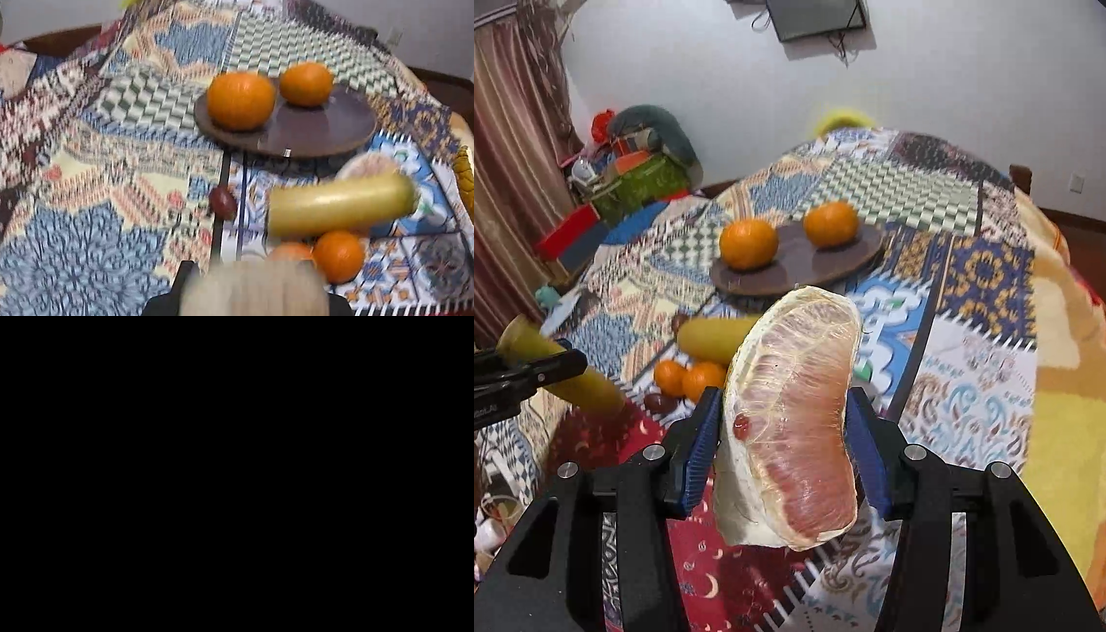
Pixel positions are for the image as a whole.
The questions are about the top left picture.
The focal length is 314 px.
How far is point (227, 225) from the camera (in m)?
0.232
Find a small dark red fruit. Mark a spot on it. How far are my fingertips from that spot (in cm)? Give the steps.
Where the fingertips would meet: pixel (248, 271), depth ≈ 13.1 cm
Small dark red fruit: pixel (222, 202), depth ≈ 23.1 cm
Forward = object depth − fingertip depth = 23.1 − 13.1 = 10.0 cm
Right of the fingertips ≈ -2.0 cm
Down from the fingertips ≈ -2.5 cm
Straight-line distance = √(forward² + right² + down²) = √(10.0² + (-2.0)² + (-2.5)²) = 10.5 cm
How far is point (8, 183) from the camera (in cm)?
23.2
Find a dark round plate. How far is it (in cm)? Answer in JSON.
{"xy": [329, 125], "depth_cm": 32.5}
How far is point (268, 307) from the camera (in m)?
0.090
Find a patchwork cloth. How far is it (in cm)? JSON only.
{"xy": [85, 178], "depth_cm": 23.0}
